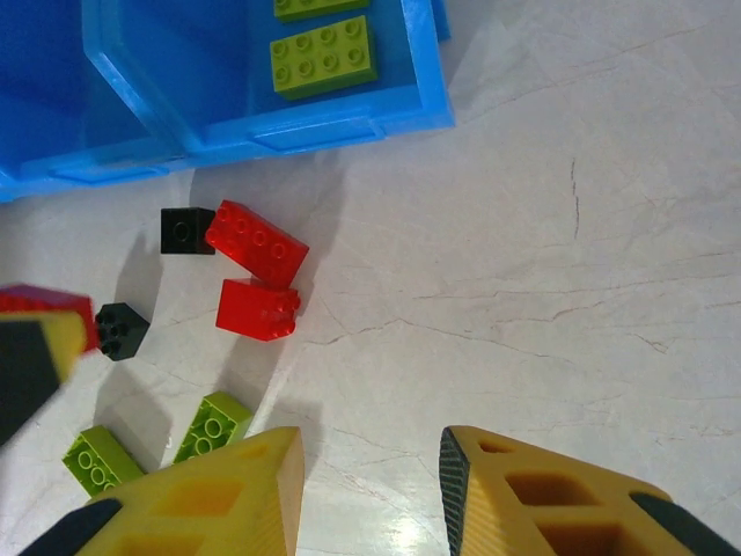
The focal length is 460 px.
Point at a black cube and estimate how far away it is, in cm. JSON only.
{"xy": [183, 225], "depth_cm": 30.9}
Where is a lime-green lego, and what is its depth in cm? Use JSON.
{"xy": [328, 58], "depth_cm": 27.5}
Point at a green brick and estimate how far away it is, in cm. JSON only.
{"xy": [98, 462], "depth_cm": 34.0}
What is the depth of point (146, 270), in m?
0.347
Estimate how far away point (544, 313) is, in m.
0.260
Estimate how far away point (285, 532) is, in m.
0.075
